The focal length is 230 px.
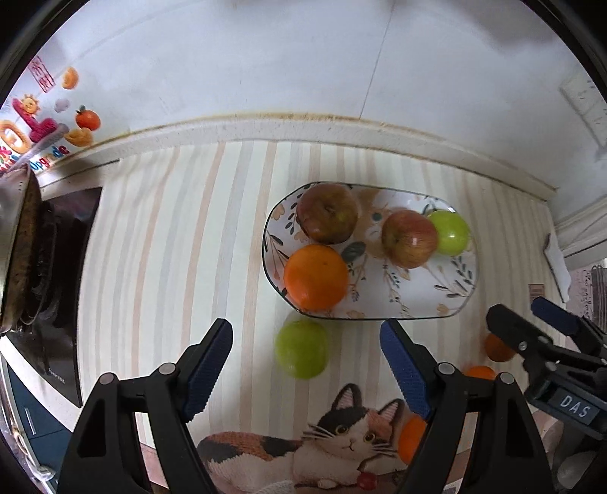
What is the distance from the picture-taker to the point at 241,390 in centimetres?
23.3

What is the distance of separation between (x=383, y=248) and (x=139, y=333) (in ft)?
1.080

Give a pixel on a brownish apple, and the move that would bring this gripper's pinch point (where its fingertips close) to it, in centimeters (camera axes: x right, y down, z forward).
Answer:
(327, 213), offset (2.2, -7.8, 9.1)

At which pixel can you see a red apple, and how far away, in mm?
[409,238], 218 mm

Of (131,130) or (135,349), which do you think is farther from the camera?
(131,130)

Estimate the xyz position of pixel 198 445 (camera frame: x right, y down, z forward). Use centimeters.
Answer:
(-14.0, 24.4, 20.6)

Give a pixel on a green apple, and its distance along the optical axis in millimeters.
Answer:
(452, 233), 235 millimeters

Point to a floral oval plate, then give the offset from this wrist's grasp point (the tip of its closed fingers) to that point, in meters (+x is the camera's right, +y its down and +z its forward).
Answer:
(436,300), offset (0.164, 0.018, 0.124)

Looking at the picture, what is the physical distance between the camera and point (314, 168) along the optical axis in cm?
30.8

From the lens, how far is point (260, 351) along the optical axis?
0.806ft

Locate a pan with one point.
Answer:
[23, 243]

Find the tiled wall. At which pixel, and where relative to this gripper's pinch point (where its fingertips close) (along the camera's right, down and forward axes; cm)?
(304, 68), offset (-0.1, -25.5, 7.5)

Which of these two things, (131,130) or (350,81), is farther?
(131,130)

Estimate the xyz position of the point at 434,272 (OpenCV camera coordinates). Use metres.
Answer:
(0.167, 0.019, 0.269)

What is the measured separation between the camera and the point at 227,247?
27.4cm

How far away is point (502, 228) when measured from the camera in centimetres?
30.3

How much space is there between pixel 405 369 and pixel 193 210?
0.300 metres

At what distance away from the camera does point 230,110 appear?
0.878 feet

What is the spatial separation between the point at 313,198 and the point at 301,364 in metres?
0.160

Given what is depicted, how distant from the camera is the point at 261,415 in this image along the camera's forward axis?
0.225 metres

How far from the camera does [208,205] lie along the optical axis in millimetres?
287

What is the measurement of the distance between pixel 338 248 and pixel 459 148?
0.272 m
